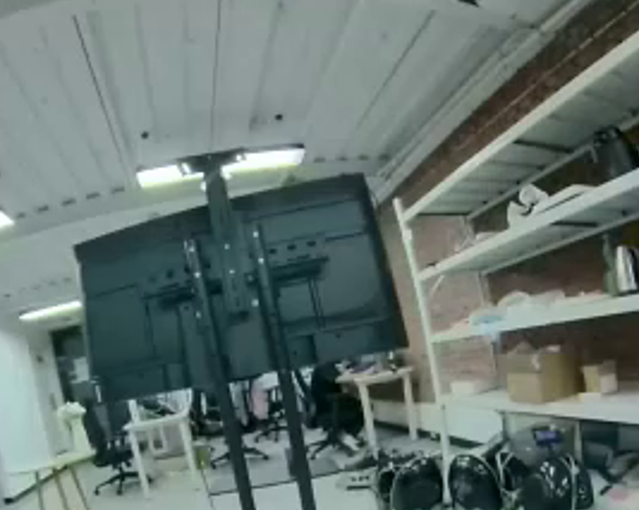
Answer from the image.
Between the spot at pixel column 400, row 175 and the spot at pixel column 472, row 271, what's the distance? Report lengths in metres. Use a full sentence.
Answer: The direct distance between the spot at pixel column 400, row 175 and the spot at pixel column 472, row 271 works out to 1.311 m.
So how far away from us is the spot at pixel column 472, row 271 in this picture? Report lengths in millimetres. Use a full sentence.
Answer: Along the camera's viewing axis, the spot at pixel column 472, row 271 is 2876 mm out.
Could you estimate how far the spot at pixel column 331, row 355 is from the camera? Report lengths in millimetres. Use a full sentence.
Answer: In camera coordinates, the spot at pixel column 331, row 355 has a depth of 1227 mm.
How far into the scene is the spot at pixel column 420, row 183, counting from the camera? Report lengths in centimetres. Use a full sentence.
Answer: The spot at pixel column 420, row 183 appears at a camera distance of 359.2 cm.
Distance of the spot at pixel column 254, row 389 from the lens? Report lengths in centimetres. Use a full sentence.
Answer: Measured from the camera, the spot at pixel column 254, row 389 is 385.6 cm away.
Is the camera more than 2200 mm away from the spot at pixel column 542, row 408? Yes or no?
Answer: No
